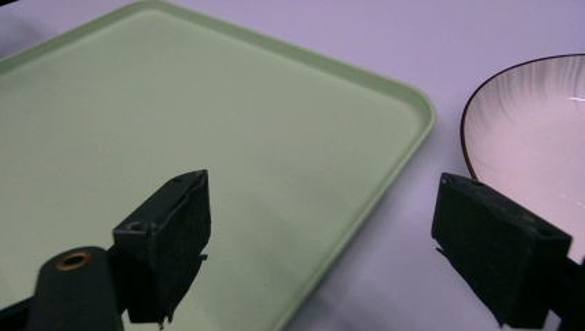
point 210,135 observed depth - 21.8 cm.
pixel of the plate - 531,124
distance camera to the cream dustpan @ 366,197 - No cream dustpan in view.
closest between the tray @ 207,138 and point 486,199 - Point 486,199.
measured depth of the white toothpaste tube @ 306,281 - No white toothpaste tube in view.
